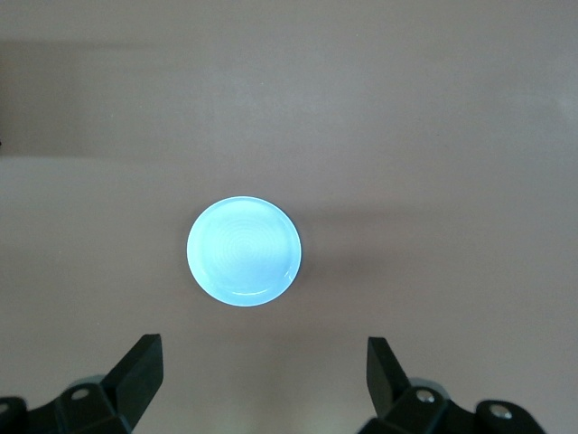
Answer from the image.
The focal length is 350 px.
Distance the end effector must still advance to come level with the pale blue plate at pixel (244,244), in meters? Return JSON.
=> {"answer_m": 0.416}
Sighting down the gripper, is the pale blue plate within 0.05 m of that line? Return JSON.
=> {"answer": false}
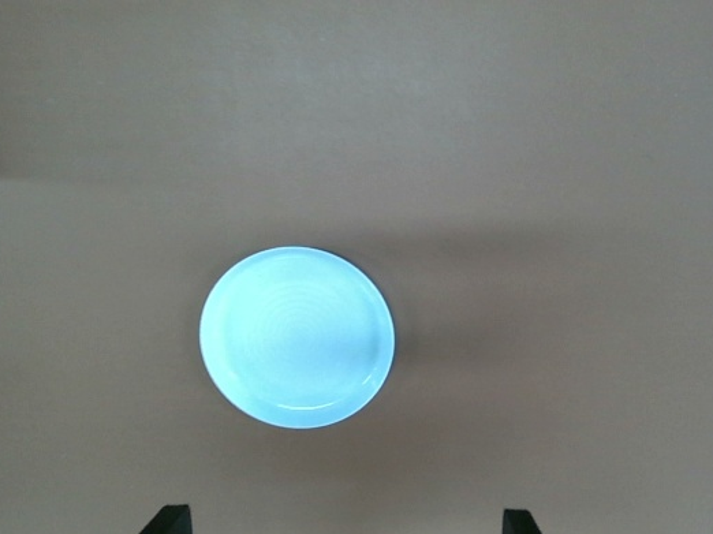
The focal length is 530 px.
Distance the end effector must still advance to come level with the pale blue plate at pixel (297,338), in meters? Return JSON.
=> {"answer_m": 0.363}
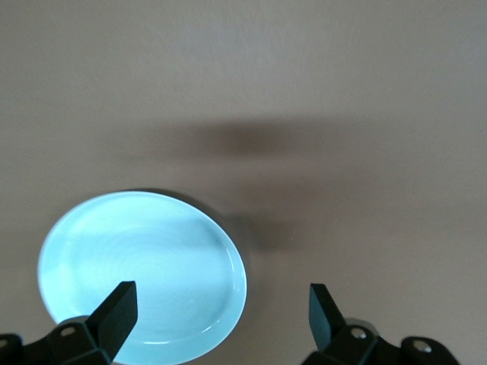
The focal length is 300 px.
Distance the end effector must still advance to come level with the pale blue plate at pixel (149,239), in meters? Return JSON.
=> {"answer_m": 0.105}
